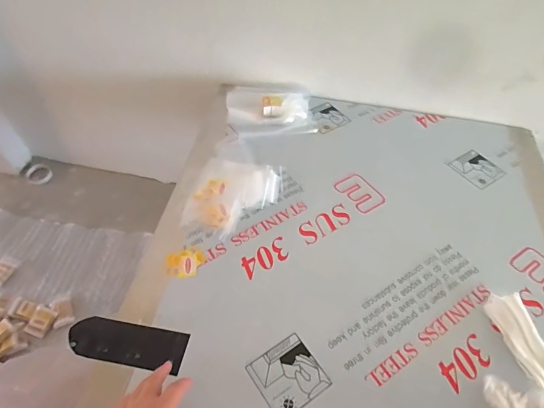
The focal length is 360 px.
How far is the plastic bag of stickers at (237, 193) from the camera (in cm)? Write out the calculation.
Edges: (199, 175), (276, 201)
Actual span ≈ 16.0 cm
Span in pixels = √((276 - 199)² + (201 - 175)²) = 81 px
Distance from the camera = focal length · actual span / span in pixels = 360 · 16.0 / 81 = 71.1 cm
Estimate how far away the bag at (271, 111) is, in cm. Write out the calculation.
Edges: (226, 122), (313, 119)
Actual span ≈ 21.0 cm
Span in pixels = √((313 - 226)² + (122 - 119)²) = 87 px
Distance from the camera = focal length · actual span / span in pixels = 360 · 21.0 / 87 = 86.9 cm
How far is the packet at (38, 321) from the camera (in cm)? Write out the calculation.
Edges: (49, 308), (32, 336)
Actual span ≈ 8.7 cm
Span in pixels = √((49 - 32)² + (336 - 308)²) = 33 px
Distance from the camera = focal length · actual span / span in pixels = 360 · 8.7 / 33 = 94.9 cm
